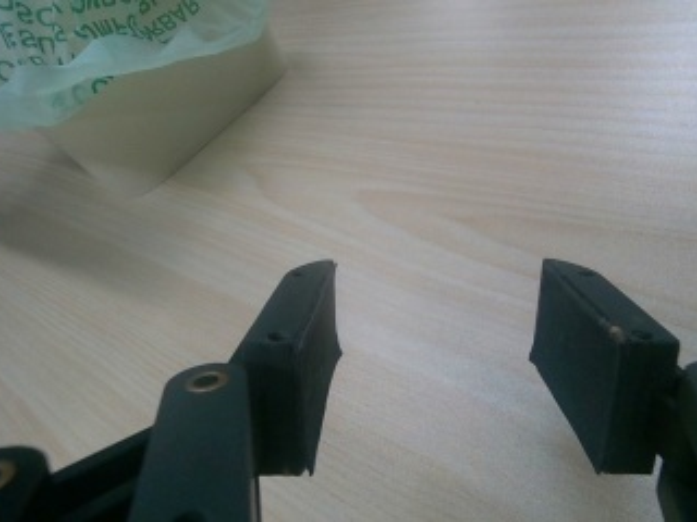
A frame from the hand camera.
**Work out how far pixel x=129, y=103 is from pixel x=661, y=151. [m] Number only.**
0.253

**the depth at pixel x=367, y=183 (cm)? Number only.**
21.2

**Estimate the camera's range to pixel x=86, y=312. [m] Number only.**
0.242

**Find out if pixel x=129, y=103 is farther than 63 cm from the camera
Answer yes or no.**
no

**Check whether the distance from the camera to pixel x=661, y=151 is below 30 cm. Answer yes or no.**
yes

